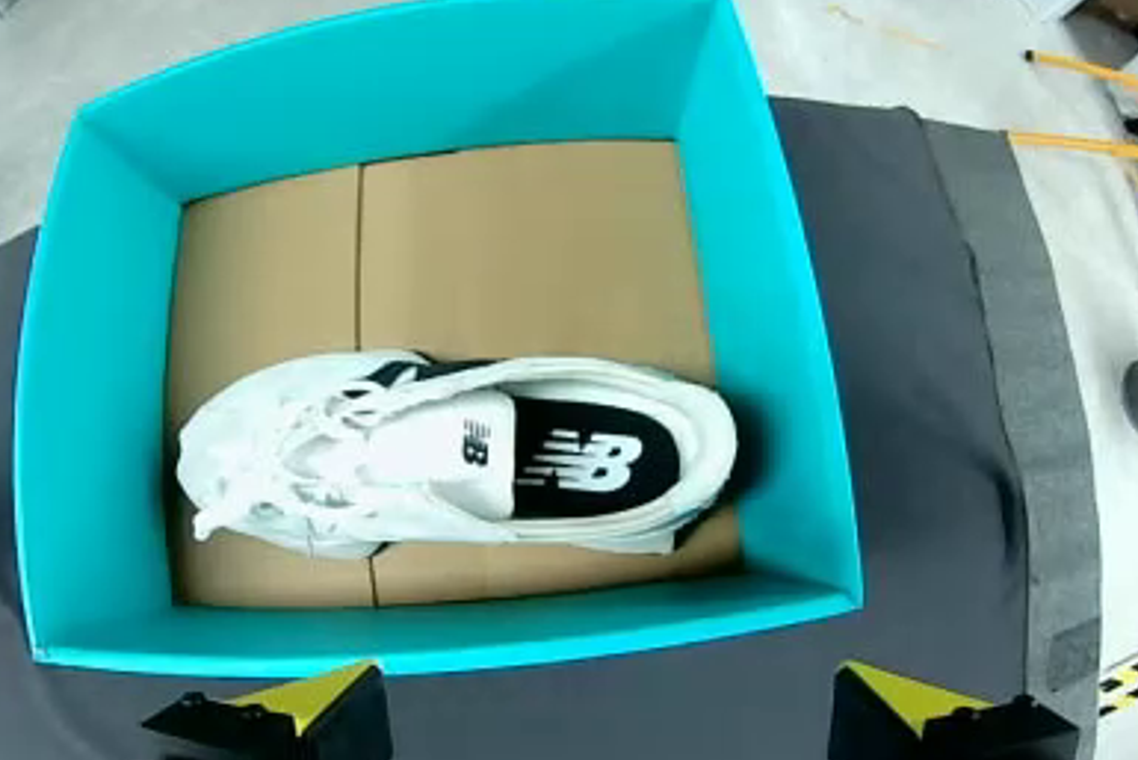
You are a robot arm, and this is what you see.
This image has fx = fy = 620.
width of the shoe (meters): 0.07
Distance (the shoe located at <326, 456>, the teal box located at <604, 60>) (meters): 0.25
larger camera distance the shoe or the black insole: black insole
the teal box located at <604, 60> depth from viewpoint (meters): 0.29
